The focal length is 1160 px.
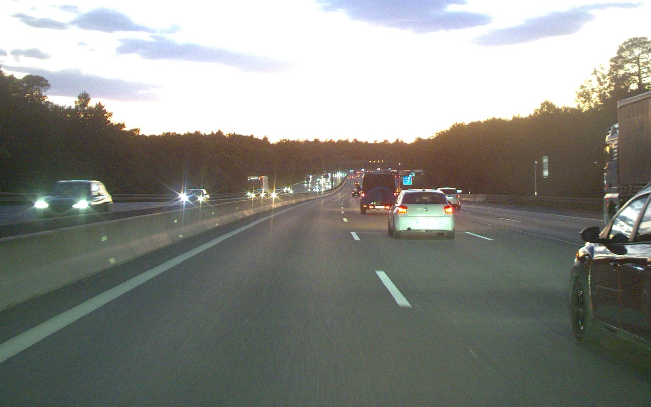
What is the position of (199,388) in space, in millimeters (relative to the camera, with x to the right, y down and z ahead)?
(-946, 1432, 8839)

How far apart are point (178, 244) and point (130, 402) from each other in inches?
813

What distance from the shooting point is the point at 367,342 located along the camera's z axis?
38.6ft

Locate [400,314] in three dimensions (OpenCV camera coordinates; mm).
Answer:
(939, 1389, 14144)

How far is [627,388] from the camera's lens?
903 centimetres

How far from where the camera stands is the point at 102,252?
65.7 ft

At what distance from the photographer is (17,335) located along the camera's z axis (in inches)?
467

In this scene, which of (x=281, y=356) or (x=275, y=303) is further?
(x=275, y=303)

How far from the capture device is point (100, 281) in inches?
726

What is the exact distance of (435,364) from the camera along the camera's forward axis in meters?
10.2

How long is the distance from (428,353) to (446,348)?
440mm

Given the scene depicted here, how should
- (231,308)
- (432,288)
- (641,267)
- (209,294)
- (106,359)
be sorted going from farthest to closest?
(432,288)
(209,294)
(231,308)
(106,359)
(641,267)

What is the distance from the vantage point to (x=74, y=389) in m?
8.81

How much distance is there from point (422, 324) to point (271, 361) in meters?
3.30

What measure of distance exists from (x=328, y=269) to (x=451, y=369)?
11657 millimetres

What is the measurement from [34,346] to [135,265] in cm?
1136

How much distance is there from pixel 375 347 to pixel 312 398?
9.29 feet

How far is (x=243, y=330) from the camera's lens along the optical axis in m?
12.4

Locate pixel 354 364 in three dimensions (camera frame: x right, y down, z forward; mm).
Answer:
(273, 1431, 10115)

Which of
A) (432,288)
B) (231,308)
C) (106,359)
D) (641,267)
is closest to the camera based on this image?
(641,267)

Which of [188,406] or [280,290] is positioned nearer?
[188,406]

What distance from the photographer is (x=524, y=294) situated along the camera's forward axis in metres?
16.9

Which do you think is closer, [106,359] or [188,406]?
[188,406]
